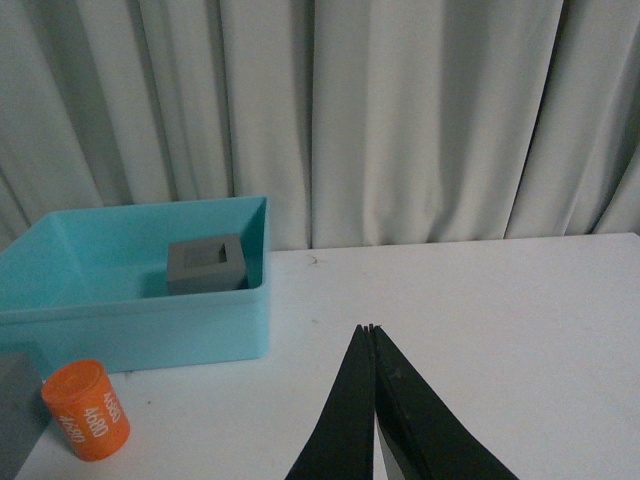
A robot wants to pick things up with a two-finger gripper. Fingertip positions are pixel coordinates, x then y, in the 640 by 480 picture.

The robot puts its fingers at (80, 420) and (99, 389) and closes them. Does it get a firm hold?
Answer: No

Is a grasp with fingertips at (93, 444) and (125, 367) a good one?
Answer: Yes

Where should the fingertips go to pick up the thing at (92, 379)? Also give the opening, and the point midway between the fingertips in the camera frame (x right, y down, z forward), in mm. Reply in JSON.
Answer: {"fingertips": [[41, 429], [125, 381]], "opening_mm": 68, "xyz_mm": [-202, 137, 340]}

